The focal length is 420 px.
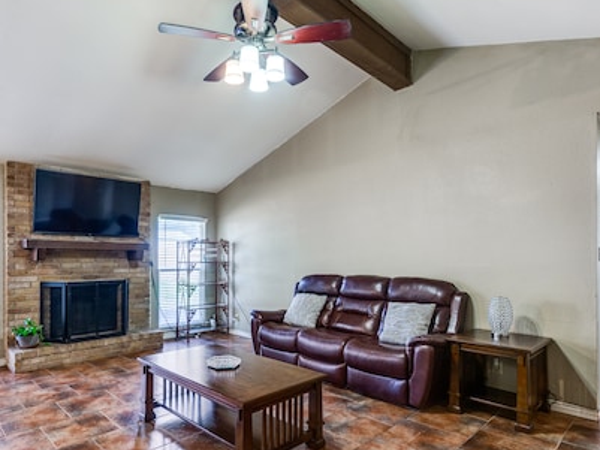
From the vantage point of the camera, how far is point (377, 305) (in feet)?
14.7

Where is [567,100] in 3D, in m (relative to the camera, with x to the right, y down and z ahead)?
(2.13, -0.98, 3.76)

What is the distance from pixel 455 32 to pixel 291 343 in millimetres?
3257

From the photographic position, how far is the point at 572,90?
3743 mm

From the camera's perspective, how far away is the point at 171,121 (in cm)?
467

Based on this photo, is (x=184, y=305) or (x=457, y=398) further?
(x=184, y=305)

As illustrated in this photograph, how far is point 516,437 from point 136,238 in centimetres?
474

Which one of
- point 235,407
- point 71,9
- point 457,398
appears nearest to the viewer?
point 235,407

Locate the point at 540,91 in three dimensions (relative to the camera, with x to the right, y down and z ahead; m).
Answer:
(1.99, -1.10, 3.89)

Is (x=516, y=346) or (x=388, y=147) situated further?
(x=388, y=147)

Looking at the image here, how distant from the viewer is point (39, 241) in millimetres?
4483

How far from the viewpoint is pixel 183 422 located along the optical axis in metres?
3.02

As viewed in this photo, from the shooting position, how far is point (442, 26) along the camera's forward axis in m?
3.87

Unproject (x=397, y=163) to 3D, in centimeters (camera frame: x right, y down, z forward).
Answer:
(102, -64, 475)

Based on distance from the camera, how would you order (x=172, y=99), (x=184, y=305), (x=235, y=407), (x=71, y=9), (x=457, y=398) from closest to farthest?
(x=235, y=407) < (x=71, y=9) < (x=457, y=398) < (x=172, y=99) < (x=184, y=305)

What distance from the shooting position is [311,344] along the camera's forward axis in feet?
13.7

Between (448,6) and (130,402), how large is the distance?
4.09 meters

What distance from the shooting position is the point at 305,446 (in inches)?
108

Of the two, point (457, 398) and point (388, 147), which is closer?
point (457, 398)

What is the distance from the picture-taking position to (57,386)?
3.71 metres

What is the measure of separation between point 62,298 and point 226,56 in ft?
10.9

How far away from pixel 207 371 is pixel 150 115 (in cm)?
290

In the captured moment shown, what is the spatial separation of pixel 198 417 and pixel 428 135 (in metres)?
3.49
